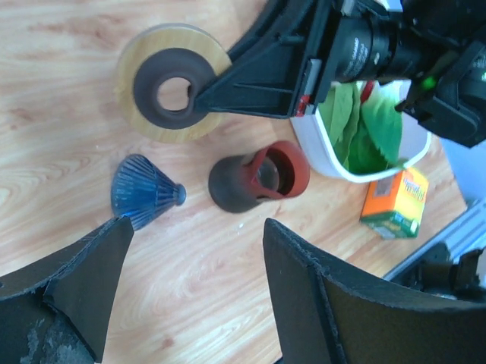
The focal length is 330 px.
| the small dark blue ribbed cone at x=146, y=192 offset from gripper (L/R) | left 0.061 metres |
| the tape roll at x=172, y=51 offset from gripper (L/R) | left 0.016 metres |
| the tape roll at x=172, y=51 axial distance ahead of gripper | 0.153 metres |
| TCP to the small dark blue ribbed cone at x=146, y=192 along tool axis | 0.170 metres |
